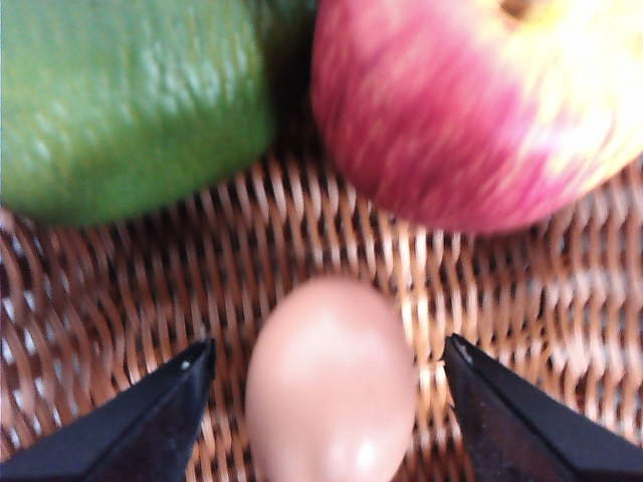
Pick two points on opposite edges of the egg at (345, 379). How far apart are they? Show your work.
Actual size: about 4.1 cm
Edges: (247, 379), (415, 379)
Apparent size = 415 - 247 = 168 px
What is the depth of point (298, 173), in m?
0.134
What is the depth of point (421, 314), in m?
0.140
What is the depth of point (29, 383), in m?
0.111
